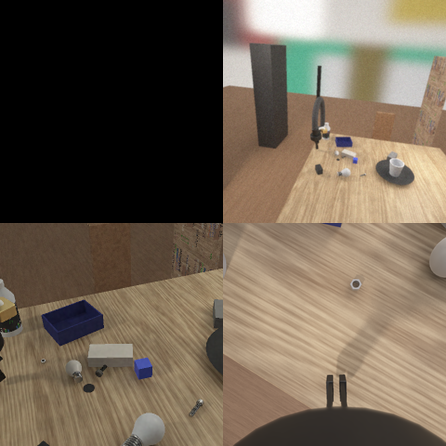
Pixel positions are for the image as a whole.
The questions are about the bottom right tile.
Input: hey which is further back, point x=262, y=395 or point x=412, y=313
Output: Point x=262, y=395 lies farther out.
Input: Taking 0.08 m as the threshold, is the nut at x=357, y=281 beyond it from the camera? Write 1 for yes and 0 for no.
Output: 1
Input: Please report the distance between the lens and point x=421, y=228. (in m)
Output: Close to 0.140 m.
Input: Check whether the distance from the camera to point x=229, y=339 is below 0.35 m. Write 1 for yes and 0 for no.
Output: 1
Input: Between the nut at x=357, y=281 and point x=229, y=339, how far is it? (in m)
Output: About 0.143 m apart.
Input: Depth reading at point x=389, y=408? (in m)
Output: Approximately 0.139 m.
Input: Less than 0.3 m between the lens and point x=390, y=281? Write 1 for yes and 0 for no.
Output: 1
